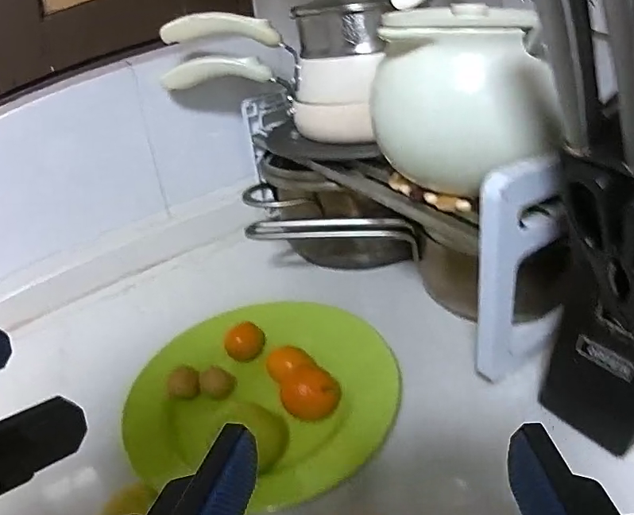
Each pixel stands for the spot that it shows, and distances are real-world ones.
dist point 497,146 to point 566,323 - 12.4 cm
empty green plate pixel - No empty green plate visible
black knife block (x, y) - 601,395
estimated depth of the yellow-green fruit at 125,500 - 26.0 cm
